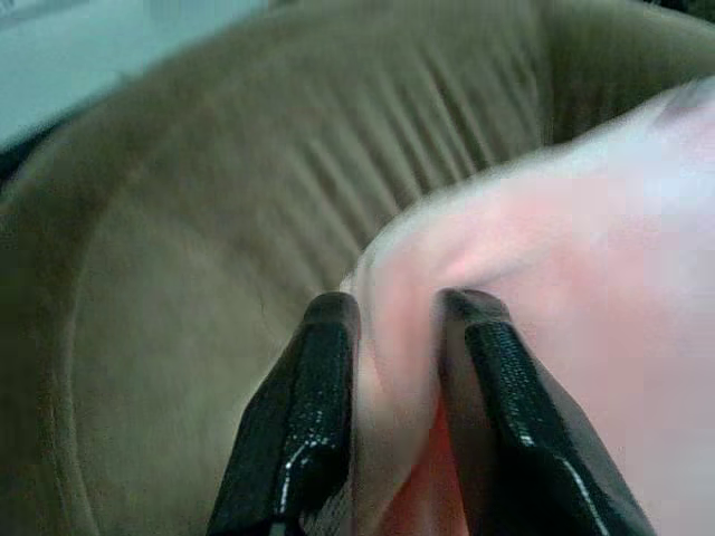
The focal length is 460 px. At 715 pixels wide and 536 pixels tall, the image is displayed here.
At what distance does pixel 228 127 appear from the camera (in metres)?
0.347

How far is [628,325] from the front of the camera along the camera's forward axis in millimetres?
99

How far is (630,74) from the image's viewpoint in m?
0.488

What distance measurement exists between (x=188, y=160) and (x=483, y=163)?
0.302 metres

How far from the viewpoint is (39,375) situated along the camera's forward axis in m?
0.246

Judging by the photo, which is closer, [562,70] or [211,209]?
[211,209]

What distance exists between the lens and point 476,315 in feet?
0.263

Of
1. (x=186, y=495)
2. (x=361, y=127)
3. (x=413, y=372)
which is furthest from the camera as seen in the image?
(x=361, y=127)

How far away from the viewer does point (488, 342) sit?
0.073 metres

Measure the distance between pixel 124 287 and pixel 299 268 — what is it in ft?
0.422

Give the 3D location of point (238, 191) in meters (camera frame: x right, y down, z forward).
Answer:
(-0.091, -0.057, 0.340)

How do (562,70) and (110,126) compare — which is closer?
(110,126)

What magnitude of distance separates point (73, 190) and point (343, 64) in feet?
0.806

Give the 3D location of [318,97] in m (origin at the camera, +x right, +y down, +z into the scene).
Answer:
(-0.036, -0.146, 0.392)

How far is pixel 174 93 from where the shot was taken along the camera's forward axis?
0.346 m

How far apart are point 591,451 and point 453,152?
0.433 metres

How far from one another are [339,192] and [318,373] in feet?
1.085

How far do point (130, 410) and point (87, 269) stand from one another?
3.55 inches

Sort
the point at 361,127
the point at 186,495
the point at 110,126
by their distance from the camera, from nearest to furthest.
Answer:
the point at 186,495 → the point at 110,126 → the point at 361,127

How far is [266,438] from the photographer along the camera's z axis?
60 millimetres

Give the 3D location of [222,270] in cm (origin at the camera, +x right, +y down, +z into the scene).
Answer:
(-9.9, 0.2, 32.7)

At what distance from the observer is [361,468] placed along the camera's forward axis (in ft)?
0.225

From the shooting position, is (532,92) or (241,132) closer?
(241,132)
